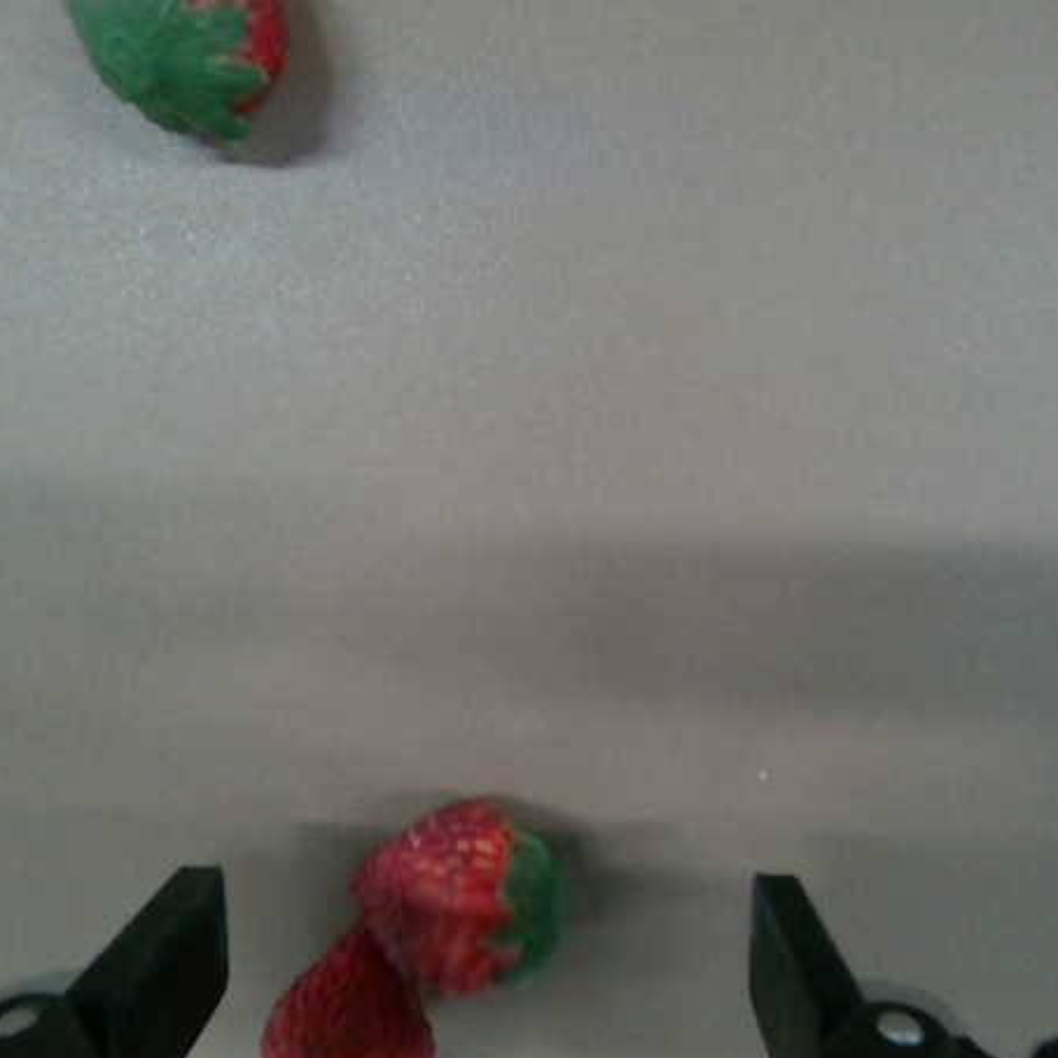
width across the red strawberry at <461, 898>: 1.4 inches
